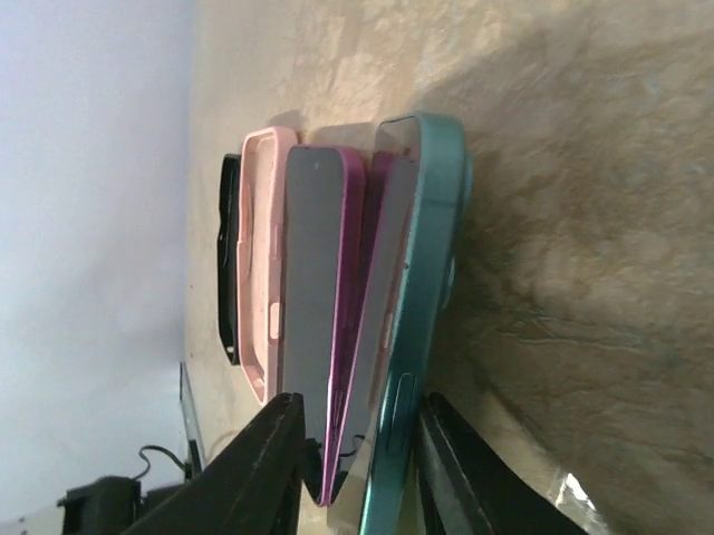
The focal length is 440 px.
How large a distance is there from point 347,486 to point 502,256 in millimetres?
111

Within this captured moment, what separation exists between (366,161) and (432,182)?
7.8cm

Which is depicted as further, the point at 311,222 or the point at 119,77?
the point at 119,77

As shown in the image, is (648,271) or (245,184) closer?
(648,271)

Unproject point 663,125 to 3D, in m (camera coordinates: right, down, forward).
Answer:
(0.047, -0.022, 0.067)

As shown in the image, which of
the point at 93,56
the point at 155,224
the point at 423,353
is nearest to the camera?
the point at 423,353

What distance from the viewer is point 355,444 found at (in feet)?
0.50

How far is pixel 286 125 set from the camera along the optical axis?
0.777 feet

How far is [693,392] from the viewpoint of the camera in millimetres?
64

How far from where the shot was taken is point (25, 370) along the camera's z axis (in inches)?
28.42

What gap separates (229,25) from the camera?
381 millimetres

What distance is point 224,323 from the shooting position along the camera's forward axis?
14.44 inches

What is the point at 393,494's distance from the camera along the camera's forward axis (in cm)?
9.5

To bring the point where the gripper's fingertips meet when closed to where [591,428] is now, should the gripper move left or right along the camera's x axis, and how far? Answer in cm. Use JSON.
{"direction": "right", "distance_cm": 4.2}

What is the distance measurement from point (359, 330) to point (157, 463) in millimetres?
906

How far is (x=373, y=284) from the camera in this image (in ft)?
0.43

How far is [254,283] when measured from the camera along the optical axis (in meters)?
0.28

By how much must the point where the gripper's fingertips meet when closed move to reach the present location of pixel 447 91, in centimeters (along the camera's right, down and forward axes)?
(2.3, -7.8, 1.8)

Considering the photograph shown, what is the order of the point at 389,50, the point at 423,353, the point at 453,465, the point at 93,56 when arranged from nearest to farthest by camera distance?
the point at 453,465 < the point at 423,353 < the point at 389,50 < the point at 93,56

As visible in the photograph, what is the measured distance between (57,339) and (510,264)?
84.2 centimetres

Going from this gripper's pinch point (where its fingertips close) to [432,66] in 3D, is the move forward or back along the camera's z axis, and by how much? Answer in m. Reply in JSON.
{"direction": "forward", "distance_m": 0.024}

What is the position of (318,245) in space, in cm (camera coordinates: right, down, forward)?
(-1.5, -0.7, 16.8)

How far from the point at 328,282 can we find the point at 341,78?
8.1 centimetres

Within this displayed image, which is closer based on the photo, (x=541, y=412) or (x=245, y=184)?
(x=541, y=412)

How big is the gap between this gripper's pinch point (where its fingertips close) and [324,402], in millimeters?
75

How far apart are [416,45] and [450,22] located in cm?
1.5

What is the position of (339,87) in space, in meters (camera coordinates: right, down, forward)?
(-0.007, -0.071, 0.174)
